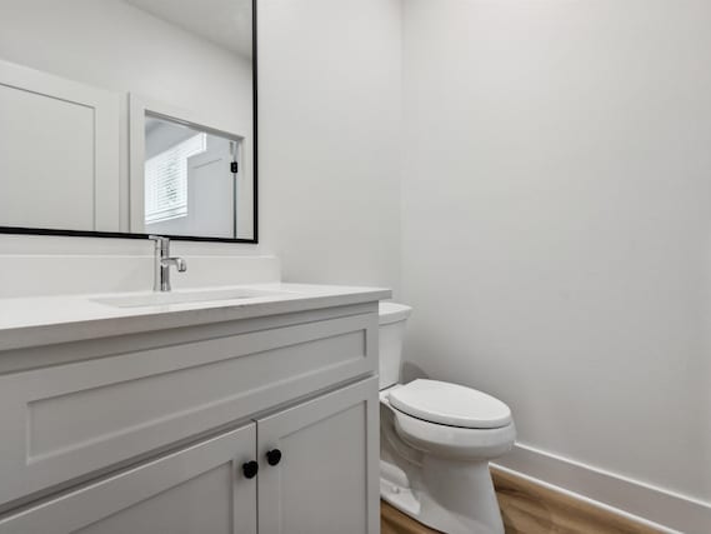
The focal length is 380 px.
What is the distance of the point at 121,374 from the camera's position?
0.56m

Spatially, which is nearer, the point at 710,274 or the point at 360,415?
the point at 360,415

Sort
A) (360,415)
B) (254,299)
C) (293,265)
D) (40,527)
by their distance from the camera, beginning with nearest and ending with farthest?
(40,527)
(254,299)
(360,415)
(293,265)

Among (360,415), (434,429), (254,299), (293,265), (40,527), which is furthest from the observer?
(293,265)

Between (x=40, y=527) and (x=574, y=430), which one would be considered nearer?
(x=40, y=527)

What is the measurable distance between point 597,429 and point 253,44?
192 cm

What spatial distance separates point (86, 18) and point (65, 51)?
0.39ft

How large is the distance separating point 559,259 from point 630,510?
93cm

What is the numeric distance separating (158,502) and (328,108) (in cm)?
150

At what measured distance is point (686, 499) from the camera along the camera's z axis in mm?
1275

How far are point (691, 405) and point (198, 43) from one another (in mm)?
2028

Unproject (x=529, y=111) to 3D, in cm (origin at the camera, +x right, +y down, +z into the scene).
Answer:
(73, -65, 160)

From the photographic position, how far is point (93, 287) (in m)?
0.97

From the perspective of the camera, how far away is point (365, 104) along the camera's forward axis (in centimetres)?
183

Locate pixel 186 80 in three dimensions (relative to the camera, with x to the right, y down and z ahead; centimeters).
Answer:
(-54, -60, 121)

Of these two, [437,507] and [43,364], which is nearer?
[43,364]

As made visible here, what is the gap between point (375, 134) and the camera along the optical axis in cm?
189

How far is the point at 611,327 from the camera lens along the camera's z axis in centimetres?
142

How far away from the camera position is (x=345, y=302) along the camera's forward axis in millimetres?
937

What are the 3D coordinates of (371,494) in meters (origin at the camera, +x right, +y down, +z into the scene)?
(0.04, 0.61, 1.02)

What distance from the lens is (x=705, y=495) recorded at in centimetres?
125

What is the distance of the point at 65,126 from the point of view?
961 millimetres

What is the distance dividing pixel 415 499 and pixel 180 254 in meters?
1.21
